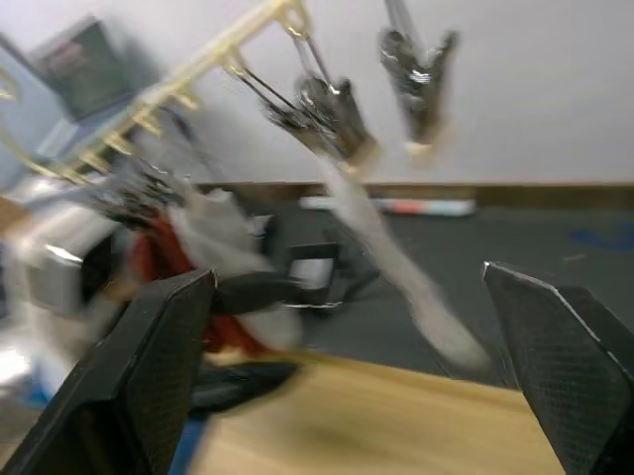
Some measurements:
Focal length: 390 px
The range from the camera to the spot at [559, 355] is 7.3 centimetres.
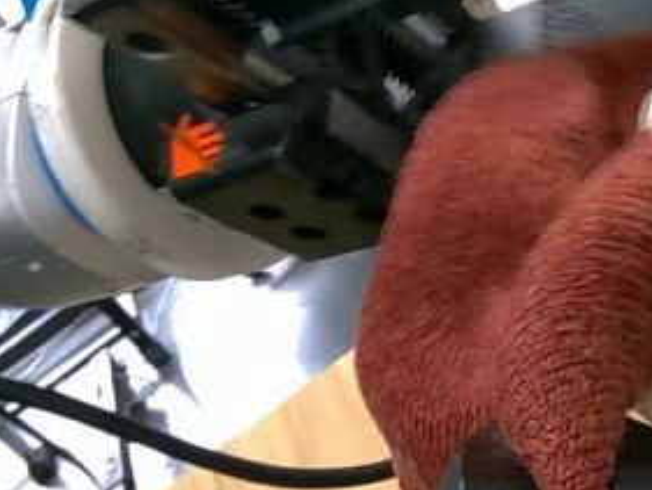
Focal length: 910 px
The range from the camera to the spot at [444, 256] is 10.8 centimetres.
